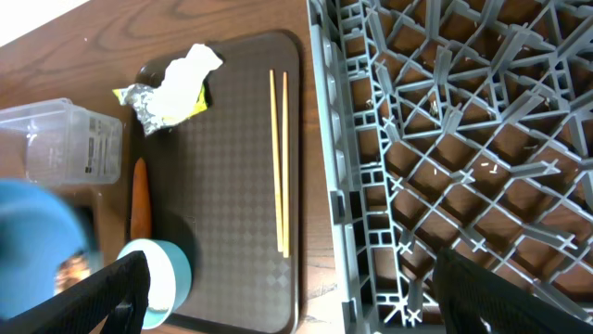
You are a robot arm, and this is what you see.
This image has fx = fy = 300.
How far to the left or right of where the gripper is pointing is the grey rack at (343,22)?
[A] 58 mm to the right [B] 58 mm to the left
A
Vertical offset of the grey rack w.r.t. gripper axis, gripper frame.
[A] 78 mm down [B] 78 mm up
B
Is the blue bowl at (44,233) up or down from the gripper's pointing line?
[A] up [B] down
B
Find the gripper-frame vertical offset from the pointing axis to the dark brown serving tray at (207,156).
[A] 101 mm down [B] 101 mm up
A
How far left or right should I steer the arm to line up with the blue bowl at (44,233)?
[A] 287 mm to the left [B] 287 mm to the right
A
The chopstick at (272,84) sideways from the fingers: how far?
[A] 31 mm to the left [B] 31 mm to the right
A
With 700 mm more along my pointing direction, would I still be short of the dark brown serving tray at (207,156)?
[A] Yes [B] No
B
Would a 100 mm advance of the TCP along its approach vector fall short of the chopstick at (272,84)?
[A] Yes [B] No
A
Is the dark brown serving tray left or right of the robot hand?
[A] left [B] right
A
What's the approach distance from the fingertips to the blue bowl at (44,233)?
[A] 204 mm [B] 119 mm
A
